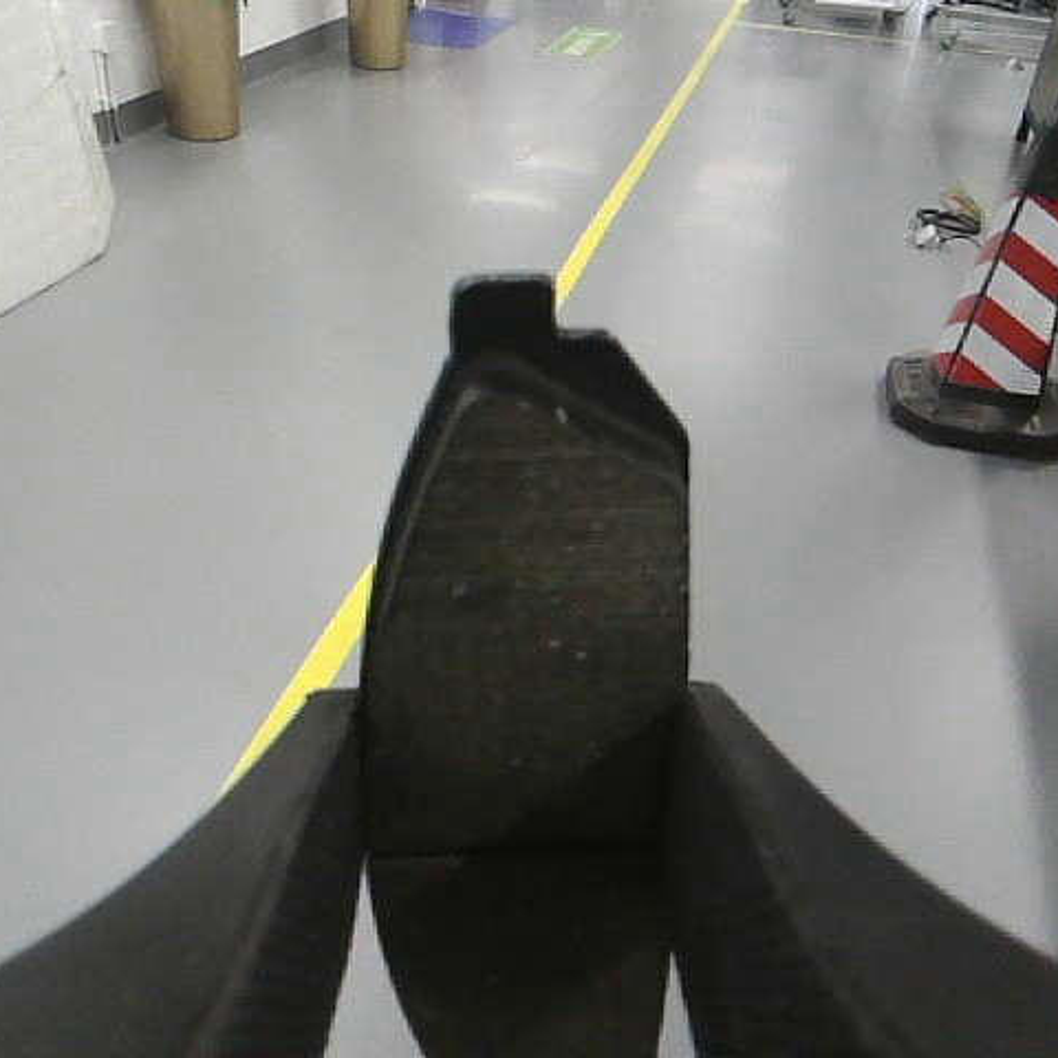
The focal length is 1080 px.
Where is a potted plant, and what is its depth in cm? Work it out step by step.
Position in the image: (214, 87)
Edges: (159, 70), (239, 70)
Apparent size = 239 - 159 = 80 px
Real size ≈ 25.9 cm
Distance = focal length · real size / apparent size = 1080 · 25.9 / 80 = 349.6 cm
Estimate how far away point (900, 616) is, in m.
1.79
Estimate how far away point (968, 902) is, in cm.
132.8
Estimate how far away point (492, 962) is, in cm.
13.5
